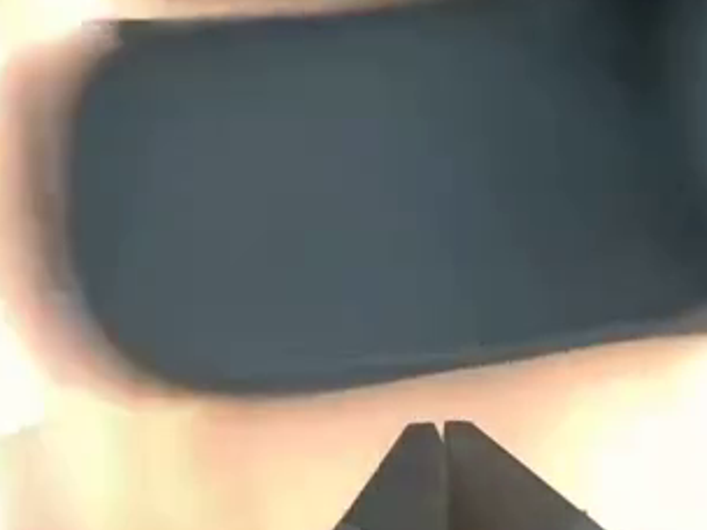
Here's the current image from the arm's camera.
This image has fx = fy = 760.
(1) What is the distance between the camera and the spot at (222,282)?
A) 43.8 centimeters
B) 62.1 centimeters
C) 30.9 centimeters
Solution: C
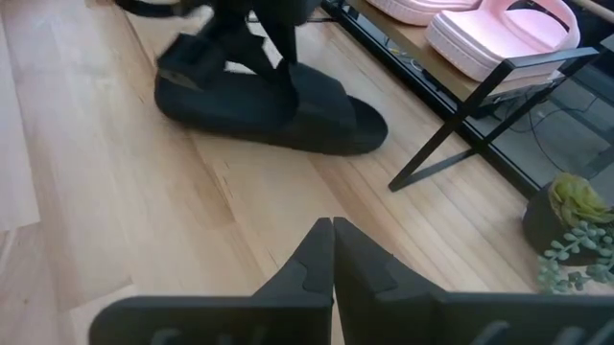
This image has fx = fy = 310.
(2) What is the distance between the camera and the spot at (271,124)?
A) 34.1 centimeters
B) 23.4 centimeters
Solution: A
